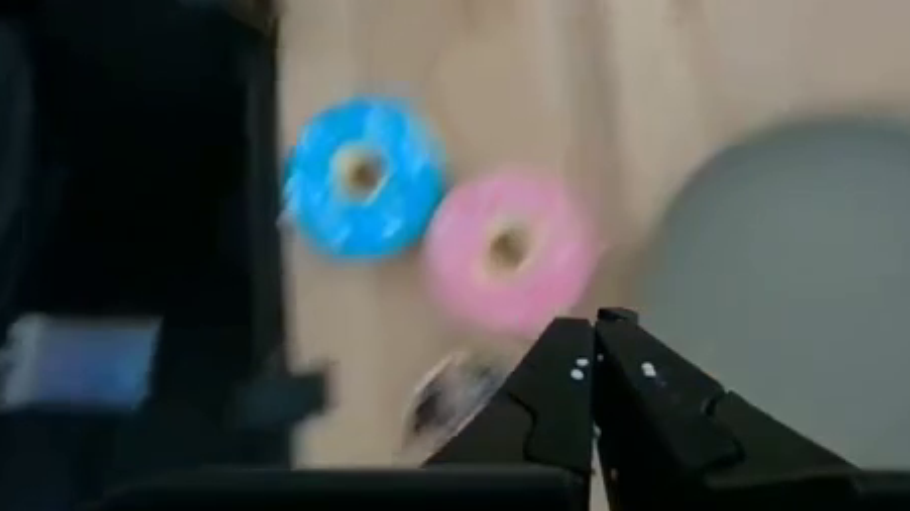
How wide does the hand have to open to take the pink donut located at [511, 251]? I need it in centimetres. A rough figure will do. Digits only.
8
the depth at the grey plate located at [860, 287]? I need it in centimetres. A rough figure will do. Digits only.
31
